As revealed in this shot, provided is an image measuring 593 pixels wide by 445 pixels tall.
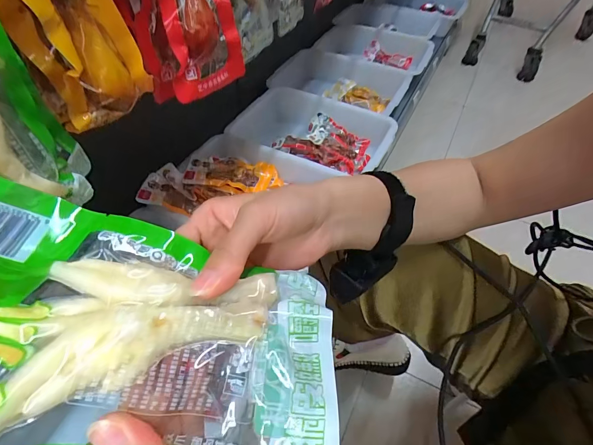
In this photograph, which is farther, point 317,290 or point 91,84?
point 91,84

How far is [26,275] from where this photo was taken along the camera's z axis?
16.0cm

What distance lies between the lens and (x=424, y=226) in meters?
0.306

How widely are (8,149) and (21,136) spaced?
17mm

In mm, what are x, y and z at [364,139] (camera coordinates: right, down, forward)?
(192, -232, 932)

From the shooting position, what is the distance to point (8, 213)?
6.91 inches

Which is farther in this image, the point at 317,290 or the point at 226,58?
the point at 226,58

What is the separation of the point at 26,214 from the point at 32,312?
63 millimetres

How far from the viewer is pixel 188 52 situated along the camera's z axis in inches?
15.53

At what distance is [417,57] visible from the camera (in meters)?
1.126

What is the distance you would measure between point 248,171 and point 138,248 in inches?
22.74

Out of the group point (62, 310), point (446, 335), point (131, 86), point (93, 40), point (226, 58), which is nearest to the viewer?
point (62, 310)

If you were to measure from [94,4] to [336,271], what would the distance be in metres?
0.313

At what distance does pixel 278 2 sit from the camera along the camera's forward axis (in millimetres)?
555

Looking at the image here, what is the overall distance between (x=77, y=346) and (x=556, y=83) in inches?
79.55

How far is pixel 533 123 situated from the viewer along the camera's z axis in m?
1.551

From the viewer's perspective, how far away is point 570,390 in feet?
1.074

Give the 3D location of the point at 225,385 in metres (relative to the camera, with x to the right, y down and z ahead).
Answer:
(-0.035, 0.080, 0.164)

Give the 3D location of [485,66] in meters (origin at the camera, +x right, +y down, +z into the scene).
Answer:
(0.845, -0.696, 1.482)

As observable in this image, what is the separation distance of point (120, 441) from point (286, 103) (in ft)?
2.900

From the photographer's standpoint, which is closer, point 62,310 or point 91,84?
point 62,310

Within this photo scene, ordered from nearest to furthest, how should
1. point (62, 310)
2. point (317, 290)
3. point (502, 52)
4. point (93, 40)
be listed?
point (62, 310) < point (317, 290) < point (93, 40) < point (502, 52)

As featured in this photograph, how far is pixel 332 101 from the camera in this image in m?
0.922
